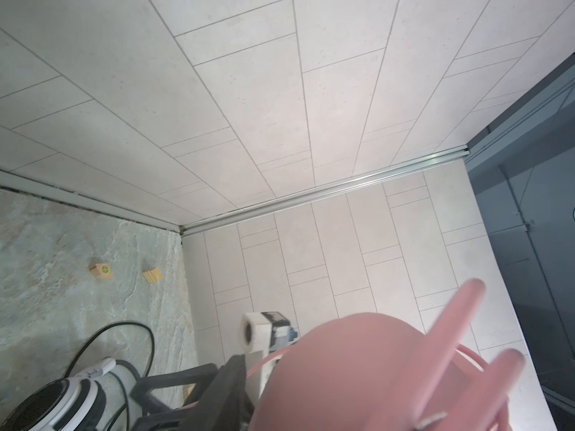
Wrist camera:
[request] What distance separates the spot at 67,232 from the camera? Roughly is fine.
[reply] Roughly 44 centimetres from the viewpoint.
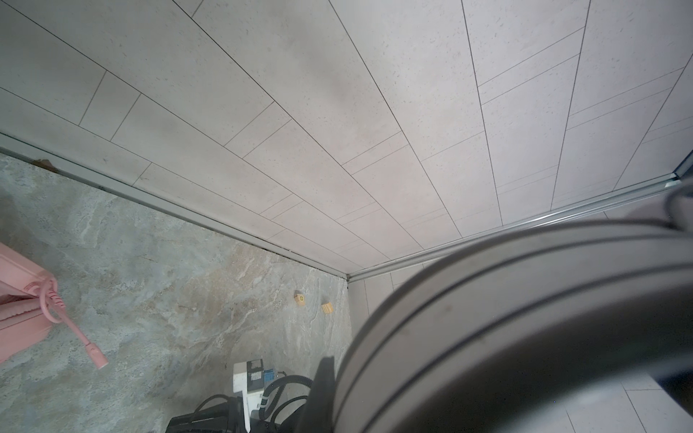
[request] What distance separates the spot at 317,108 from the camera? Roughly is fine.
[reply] Roughly 38 centimetres from the viewpoint.
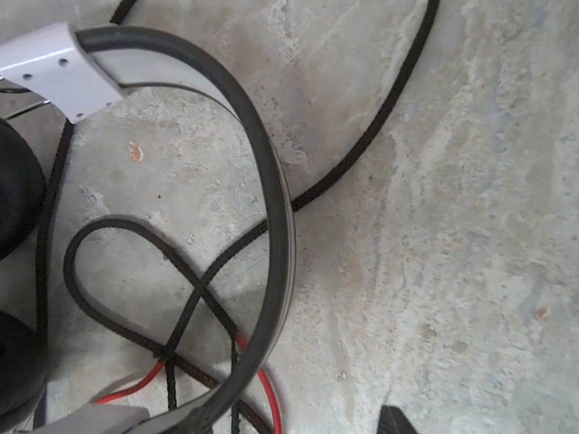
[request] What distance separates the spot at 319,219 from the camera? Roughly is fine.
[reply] Roughly 16 centimetres from the viewpoint.
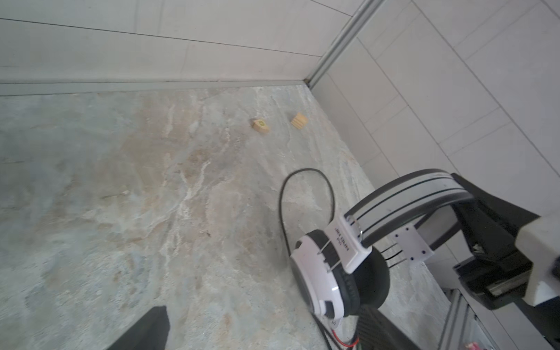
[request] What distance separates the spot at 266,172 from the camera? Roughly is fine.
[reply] Roughly 48 centimetres from the viewpoint.
